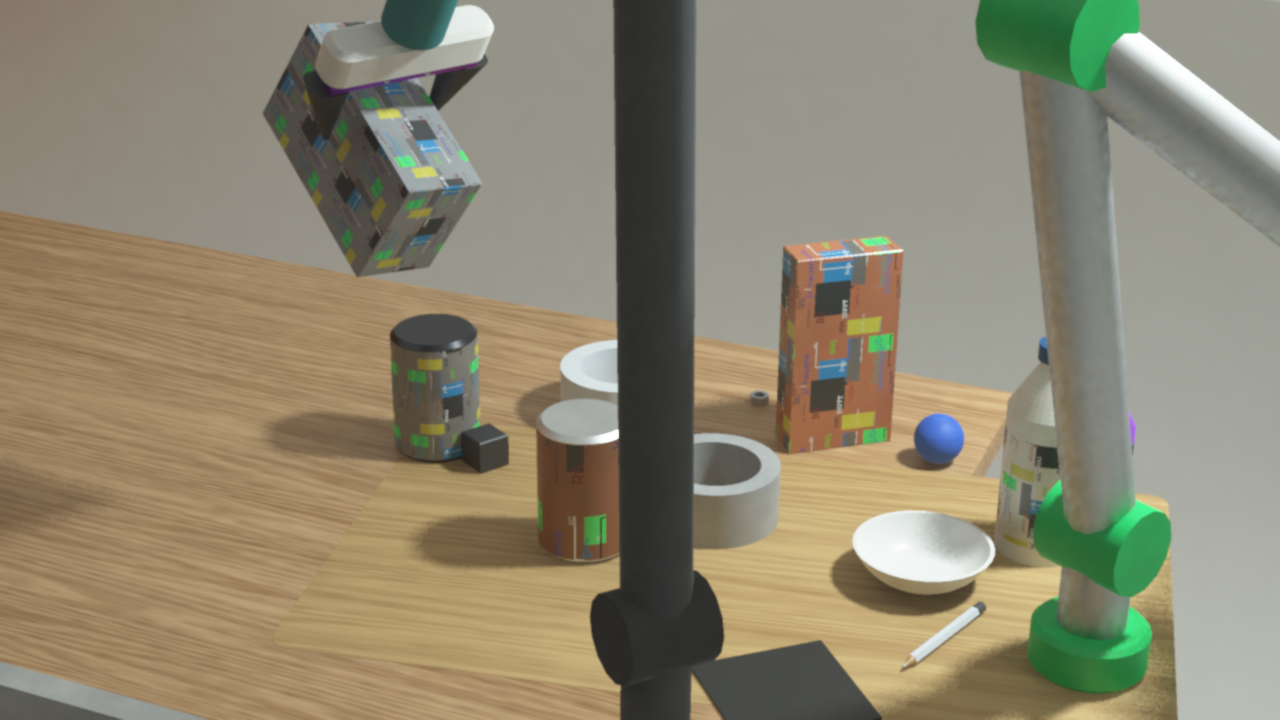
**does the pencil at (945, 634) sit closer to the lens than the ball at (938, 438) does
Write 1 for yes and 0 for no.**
1

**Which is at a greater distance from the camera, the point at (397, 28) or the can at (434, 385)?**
can at (434, 385)

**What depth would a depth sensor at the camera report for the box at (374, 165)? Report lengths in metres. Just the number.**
1.45

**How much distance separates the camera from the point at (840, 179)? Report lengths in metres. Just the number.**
4.24

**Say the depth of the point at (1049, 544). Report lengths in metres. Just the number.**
1.38

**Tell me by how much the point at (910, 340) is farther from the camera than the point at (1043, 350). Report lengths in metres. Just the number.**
1.98

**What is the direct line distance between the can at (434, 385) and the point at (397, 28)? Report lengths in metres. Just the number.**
0.37

